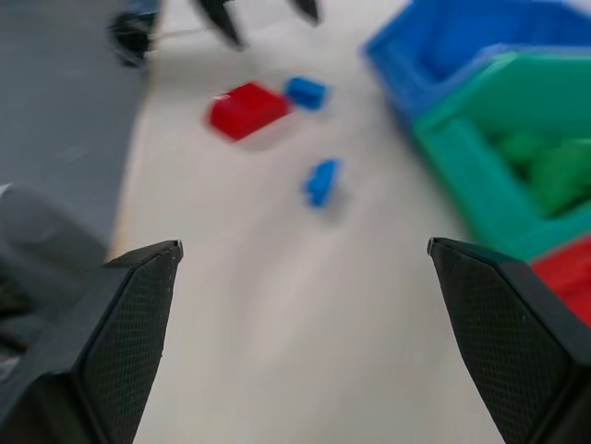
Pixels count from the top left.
- Calculate the distance from the red block at <246, 110> to the smaller blue block at <321, 180>.
- 8.4 cm
- How much is the width of the smaller blue block at <321, 180>?
- 1.7 cm
- The length of the smaller blue block at <321, 180> is what?
- 3.1 cm
- Next: the smaller blue block at <321, 180> or the red block at <246, 110>, which is closer to the camera?
- the smaller blue block
